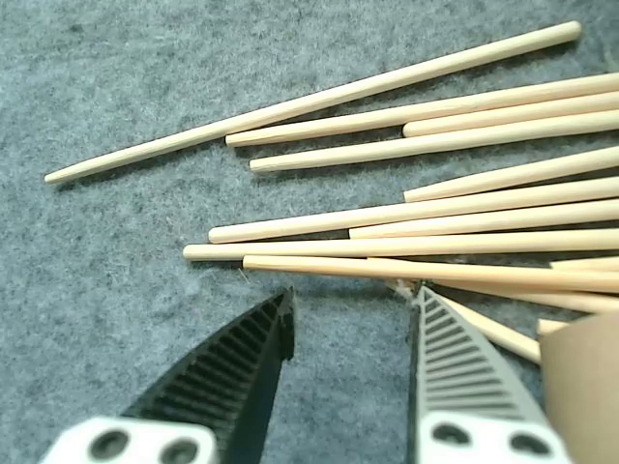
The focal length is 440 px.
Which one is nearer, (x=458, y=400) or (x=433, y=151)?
(x=458, y=400)

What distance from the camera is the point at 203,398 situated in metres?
0.087

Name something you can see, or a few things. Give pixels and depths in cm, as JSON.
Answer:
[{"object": "carpet", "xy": [117, 241], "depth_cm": 16.3}, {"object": "paper cup", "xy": [585, 388], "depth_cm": 8.8}, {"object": "chopsticks", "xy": [434, 233], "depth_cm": 13.3}]

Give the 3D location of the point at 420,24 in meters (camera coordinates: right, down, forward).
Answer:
(0.037, -0.069, 0.147)

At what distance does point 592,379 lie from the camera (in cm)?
8.7

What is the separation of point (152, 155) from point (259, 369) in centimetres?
10.0

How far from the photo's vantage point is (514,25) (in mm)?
140

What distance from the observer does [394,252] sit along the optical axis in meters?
0.134

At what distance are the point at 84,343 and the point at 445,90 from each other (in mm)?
153

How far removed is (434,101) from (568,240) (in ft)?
0.186

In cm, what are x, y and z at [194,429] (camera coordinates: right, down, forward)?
(-1.9, 3.3, 7.3)

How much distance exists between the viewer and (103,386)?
155 mm

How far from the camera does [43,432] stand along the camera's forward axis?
158 mm

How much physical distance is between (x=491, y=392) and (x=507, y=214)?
0.213 feet

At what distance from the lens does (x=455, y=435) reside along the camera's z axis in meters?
0.070

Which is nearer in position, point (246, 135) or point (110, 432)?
point (110, 432)

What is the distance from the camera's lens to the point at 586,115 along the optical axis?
0.414ft

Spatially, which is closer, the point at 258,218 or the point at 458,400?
the point at 458,400
